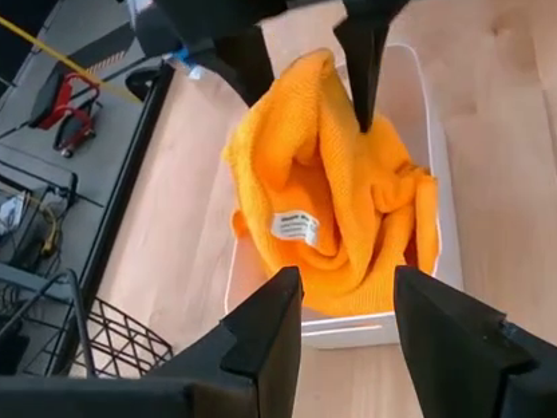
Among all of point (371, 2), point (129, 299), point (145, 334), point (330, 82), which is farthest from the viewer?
point (129, 299)

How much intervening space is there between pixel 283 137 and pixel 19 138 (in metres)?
4.63

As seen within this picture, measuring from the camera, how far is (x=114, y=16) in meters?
4.53

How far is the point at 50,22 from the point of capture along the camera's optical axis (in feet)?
18.80

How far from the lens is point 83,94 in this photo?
3814mm

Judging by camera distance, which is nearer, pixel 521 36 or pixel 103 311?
pixel 521 36

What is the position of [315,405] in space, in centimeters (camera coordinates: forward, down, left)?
(29.9, 13.7, -2.6)

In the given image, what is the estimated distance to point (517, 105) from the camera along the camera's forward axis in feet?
1.04

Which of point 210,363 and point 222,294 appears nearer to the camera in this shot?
point 210,363

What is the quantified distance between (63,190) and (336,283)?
10.759 ft

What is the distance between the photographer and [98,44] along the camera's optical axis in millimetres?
4543

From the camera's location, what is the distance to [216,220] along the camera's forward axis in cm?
46.6

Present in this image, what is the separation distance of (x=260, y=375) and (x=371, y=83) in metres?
0.21

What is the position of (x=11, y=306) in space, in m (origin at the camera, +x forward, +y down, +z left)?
(2.500, 0.546, 1.494)

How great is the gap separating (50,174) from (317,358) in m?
3.64

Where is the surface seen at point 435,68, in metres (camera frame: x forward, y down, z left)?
(0.384, -0.126, -0.142)

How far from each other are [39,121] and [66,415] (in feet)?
12.95

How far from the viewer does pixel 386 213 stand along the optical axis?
262 millimetres

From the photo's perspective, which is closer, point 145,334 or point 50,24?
point 145,334

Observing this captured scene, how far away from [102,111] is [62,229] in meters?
1.11

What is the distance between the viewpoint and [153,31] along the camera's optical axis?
26.8 centimetres

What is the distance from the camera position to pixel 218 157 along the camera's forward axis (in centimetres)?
52.3

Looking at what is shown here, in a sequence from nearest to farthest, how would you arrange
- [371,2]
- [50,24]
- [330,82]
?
[371,2], [330,82], [50,24]
